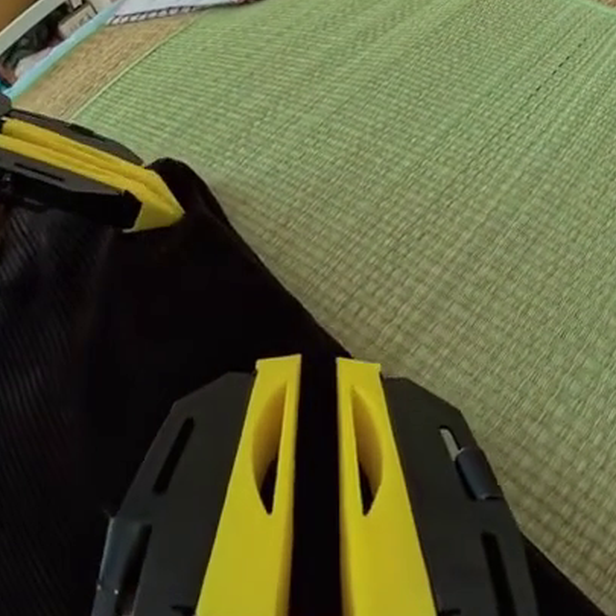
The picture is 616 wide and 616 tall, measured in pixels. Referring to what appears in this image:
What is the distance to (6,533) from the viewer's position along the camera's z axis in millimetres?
216

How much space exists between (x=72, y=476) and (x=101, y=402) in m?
0.050

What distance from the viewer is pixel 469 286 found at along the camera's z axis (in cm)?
24.9

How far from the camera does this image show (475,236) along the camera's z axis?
0.265 m

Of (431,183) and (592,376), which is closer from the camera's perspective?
(592,376)

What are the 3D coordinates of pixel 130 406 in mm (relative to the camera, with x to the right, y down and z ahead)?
(-107, 56, 240)

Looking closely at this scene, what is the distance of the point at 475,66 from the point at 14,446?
483mm

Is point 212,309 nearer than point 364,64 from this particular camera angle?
Yes

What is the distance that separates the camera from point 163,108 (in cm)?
44.8

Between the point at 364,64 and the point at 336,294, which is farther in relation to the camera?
the point at 364,64

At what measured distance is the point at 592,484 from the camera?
17.7 centimetres

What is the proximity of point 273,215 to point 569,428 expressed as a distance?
242mm

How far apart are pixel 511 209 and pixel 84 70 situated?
686mm

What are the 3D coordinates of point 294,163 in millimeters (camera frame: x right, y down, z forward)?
(-11, -116, 340)

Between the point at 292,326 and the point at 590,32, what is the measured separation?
1.451 feet

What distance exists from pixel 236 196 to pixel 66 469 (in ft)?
0.767

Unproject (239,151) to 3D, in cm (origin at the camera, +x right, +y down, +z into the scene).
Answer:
(-6.0, -13.9, 36.9)

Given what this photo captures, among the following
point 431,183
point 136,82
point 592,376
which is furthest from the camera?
point 136,82

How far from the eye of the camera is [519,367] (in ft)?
0.715

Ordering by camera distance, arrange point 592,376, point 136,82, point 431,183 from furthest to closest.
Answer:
point 136,82 > point 431,183 > point 592,376

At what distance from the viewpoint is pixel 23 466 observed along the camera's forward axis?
0.238 meters

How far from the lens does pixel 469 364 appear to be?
227mm

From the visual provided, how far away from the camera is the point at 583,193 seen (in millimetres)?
259
